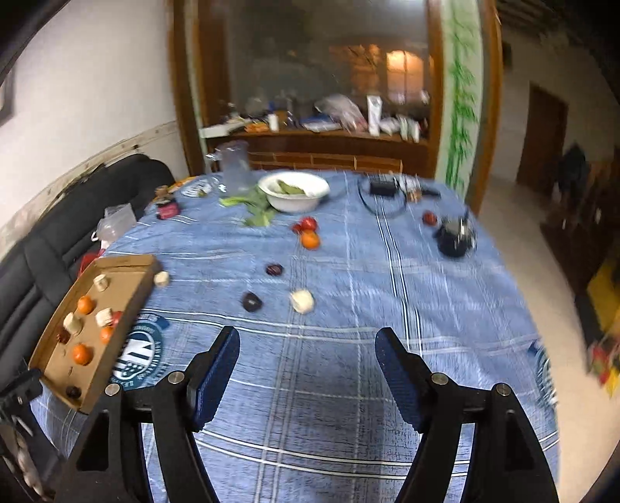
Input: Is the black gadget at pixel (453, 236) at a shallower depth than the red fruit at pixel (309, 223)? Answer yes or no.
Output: Yes
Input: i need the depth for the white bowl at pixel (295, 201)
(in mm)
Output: 478
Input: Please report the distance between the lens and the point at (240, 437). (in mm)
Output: 190
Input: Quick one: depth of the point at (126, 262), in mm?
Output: 379
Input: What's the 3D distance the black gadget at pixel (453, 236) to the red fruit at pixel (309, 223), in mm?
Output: 267
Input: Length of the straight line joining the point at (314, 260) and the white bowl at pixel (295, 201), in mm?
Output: 157
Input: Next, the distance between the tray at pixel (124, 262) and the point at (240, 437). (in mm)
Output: 399
